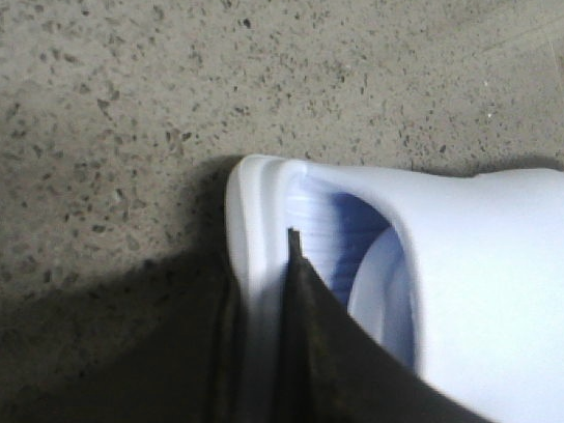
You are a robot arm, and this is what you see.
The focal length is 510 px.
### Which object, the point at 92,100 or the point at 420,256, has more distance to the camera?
The point at 420,256

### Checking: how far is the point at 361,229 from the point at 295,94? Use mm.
49mm

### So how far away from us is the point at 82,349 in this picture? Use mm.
109mm

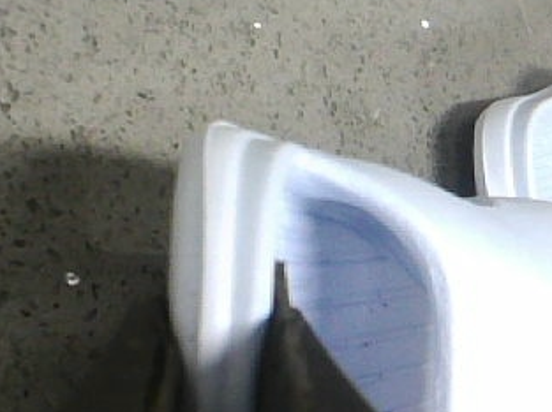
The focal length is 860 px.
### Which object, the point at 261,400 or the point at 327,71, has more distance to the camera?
The point at 327,71

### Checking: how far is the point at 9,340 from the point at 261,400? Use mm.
81mm

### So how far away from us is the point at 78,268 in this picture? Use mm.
190mm

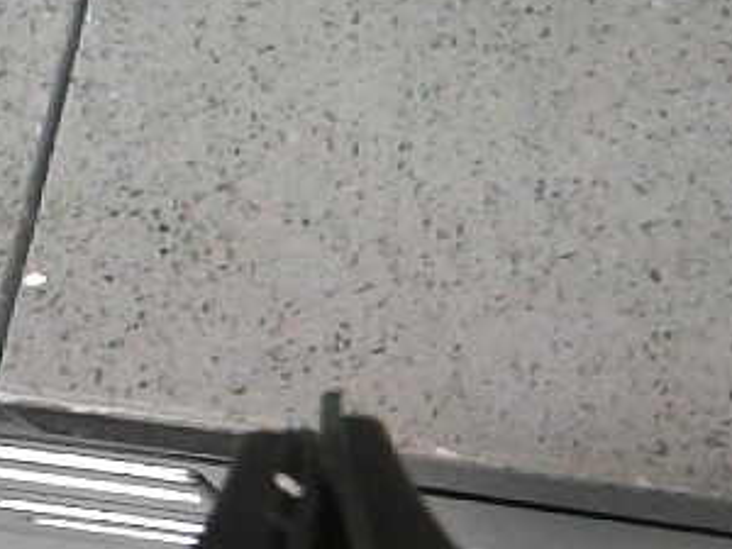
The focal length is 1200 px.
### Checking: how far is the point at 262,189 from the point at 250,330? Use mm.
33mm

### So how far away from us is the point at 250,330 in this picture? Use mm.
256mm

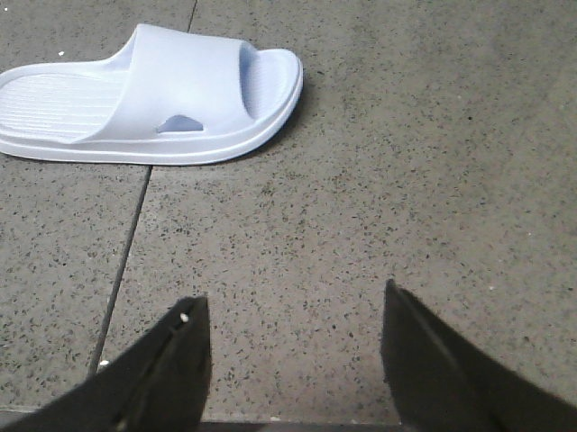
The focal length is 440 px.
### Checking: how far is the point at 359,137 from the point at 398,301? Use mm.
242mm

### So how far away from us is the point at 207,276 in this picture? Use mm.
267mm

